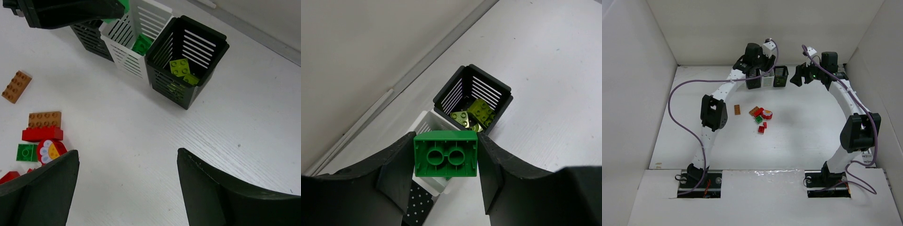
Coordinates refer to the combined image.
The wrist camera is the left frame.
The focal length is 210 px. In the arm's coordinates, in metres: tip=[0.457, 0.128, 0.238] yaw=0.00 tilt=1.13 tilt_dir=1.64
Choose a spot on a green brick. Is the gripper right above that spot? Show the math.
Green brick: pixel (142, 44)
Spot straight below the gripper: (149, 168)
Error right in the picture: about -0.003 m
Error up in the picture: about 0.206 m
Picture right, in the arm's axes = (cos(yaw), sin(yaw)) = (cos(0.00), sin(0.00)) = (1.000, 0.000)
Picture up, in the arm's axes = (-sin(yaw), cos(yaw)) = (0.000, 1.000)
Move = error right * picture right + error up * picture up = -0.003 * (1.000, 0.000) + 0.206 * (0.000, 1.000) = (-0.003, 0.206) m
New position = tip + move = (0.457, 0.128) + (-0.003, 0.206) = (0.454, 0.334) m
Length of the move = sqrt((-0.003)^2 + 0.206^2) = 0.206 m
Lined up (within 0.02 m)? 0.206 >= 0.02, so no
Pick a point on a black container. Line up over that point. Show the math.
Black container: pixel (189, 52)
Spot straight below the gripper: (149, 168)
Error right in the picture: about 0.074 m
Error up in the picture: about 0.185 m
Picture right, in the arm's axes = (cos(yaw), sin(yaw)) = (cos(0.00), sin(0.00)) = (1.000, 0.000)
Picture up, in the arm's axes = (-sin(yaw), cos(yaw)) = (0.000, 1.000)
Move = error right * picture right + error up * picture up = 0.074 * (1.000, 0.000) + 0.185 * (0.000, 1.000) = (0.074, 0.185) m
New position = tip + move = (0.457, 0.128) + (0.074, 0.185) = (0.531, 0.313) m
Length of the move = sqrt(0.074^2 + 0.185^2) = 0.199 m
Lined up before moving (within 0.02 m)? 0.199 >= 0.02, so no
